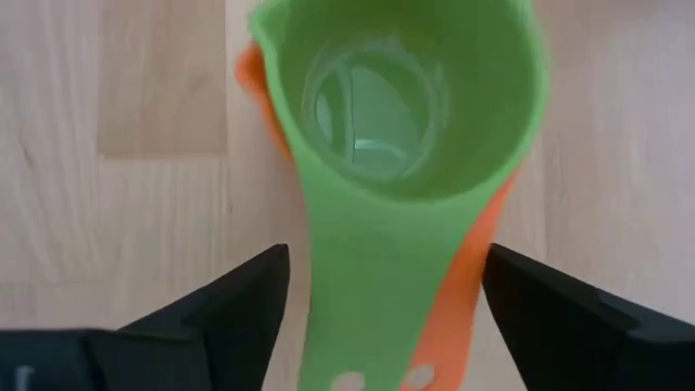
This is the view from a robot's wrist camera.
In which lateral direction, left or right, does the green cup sit relative to the gripper?
Right.

How far ahead, along the approach direction, is the green cup from the gripper fingers? A rough figure will do.
5 centimetres.

